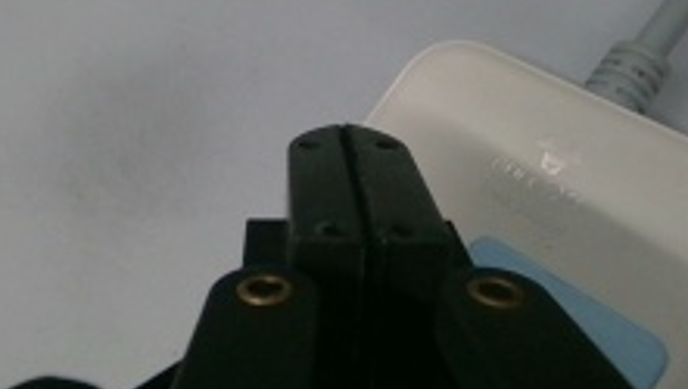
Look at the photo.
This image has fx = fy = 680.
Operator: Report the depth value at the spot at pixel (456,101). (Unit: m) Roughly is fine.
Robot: 0.13
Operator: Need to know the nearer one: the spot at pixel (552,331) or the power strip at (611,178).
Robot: spot at pixel (552,331)
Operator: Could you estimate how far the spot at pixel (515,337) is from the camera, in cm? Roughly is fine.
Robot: 7
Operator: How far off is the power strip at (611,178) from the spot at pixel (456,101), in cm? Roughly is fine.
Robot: 3
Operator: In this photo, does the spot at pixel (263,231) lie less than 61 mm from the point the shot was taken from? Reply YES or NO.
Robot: NO
